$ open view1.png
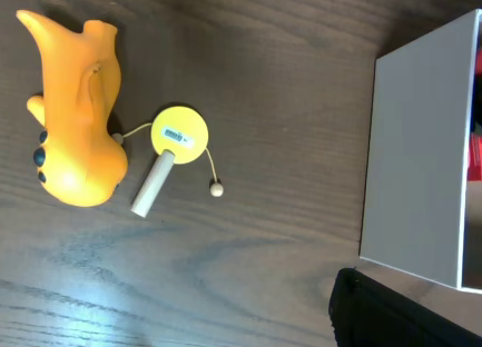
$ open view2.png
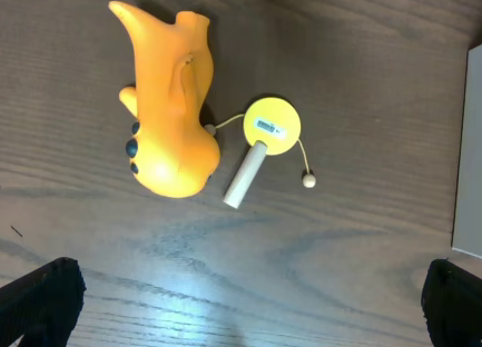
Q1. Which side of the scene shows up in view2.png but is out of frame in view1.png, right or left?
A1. left

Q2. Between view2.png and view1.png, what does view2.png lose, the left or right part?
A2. right

